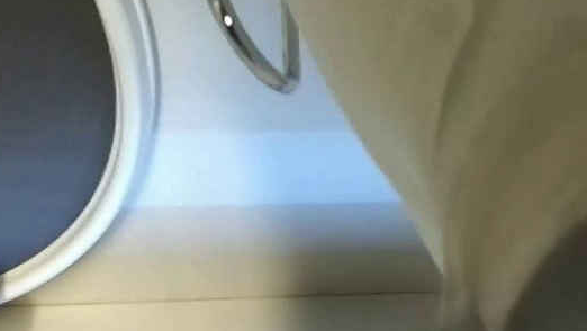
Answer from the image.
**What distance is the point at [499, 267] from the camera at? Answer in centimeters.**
Approx. 12.6 cm

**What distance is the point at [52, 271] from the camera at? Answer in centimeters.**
Approx. 56.8 cm

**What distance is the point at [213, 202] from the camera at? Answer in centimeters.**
Approx. 56.5 cm

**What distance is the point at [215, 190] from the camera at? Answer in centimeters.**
Approx. 55.8 cm

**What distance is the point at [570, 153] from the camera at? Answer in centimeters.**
Approx. 11.9 cm

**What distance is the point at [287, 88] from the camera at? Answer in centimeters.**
Approx. 49.9 cm

